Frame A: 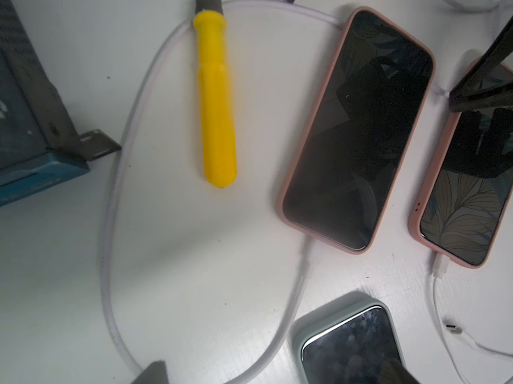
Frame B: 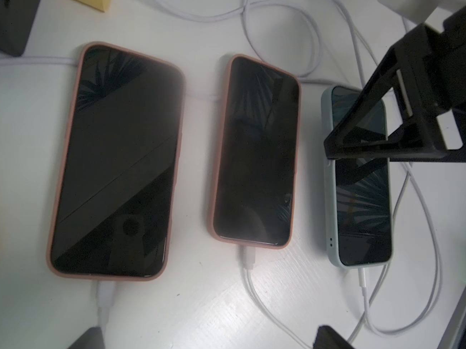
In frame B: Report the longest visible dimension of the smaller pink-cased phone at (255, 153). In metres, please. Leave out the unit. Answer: 0.150
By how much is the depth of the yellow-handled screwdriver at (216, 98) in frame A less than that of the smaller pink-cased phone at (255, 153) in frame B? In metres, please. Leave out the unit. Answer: 0.040
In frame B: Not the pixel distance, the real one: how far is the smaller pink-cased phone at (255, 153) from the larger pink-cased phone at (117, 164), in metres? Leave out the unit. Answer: 0.108
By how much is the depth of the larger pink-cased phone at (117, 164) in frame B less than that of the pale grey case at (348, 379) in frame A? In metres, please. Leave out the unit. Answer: 0.028
